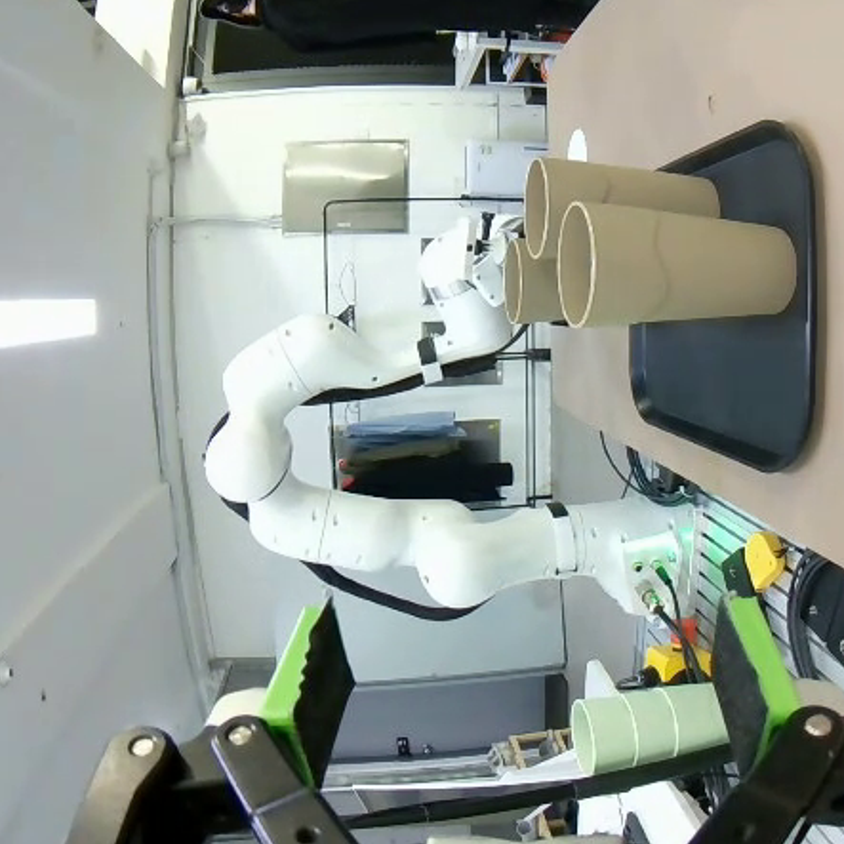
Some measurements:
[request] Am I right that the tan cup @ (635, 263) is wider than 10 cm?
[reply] No.
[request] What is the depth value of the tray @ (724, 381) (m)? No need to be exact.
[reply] Roughly 0.58 m.
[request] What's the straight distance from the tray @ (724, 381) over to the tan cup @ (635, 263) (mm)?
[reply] Roughly 195 mm.
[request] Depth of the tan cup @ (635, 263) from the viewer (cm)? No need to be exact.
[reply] Roughly 42 cm.
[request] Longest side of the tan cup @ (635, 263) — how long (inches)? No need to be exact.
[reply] Roughly 7 in.
